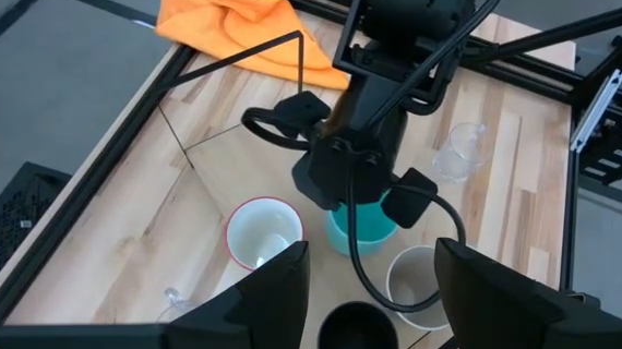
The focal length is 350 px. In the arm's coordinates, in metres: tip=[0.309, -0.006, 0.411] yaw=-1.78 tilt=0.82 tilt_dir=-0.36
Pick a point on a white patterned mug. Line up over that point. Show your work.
White patterned mug: at (263, 233)
Going straight down, the gripper lands at: (300, 343)
Error right in the picture ≈ -0.057 m
Error up in the picture ≈ 0.124 m
Picture right, in the arm's axes = (cos(yaw), sin(yaw)) = (cos(-1.78), sin(-1.78)) = (-0.208, -0.978)
Picture up, in the arm's axes = (-sin(yaw), cos(yaw)) = (0.978, -0.208)
Move = error right · picture right + error up · picture up = -0.057 · (-0.208, -0.978) + 0.124 · (0.978, -0.208) = (0.133, 0.030) m
Goal = tip + move = (0.309, -0.006) + (0.133, 0.030) = (0.442, 0.024) m
Distance to move = √(0.133² + 0.030²) = 0.136 m
Already lined up (within 0.02 m)? 0.136 ≥ 0.02, so no
